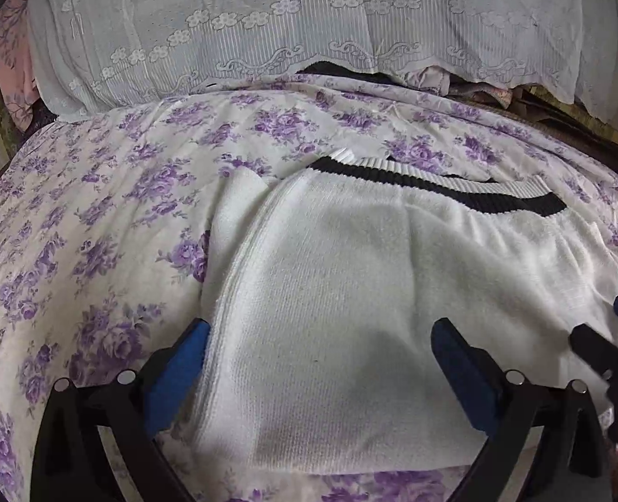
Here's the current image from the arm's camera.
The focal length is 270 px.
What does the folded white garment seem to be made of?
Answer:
It seems to be made of a soft knitted fabric.
Quick one: depth of the spot at pixel (295, 229) in millimeters?
Answer:
174 mm
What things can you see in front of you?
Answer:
I can see a folded knitted garment, a floral sheet, a pale lace-like cloth behind it, and black gripper fingers with blue pads.
Depth-wise, the spot at pixel (274, 215) or the spot at pixel (244, 445): which comes first?
Answer:
The spot at pixel (244, 445)
does the purple-flowered white bedsheet at pixel (107, 230) exceed 400 mm in distance from the camera
Answer:
No
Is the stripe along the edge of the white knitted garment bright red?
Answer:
No, the stripe on the white knitted garment is black.
Which is closer: the spot at pixel (199, 72), the spot at pixel (463, 389)?
Answer:
The spot at pixel (463, 389)
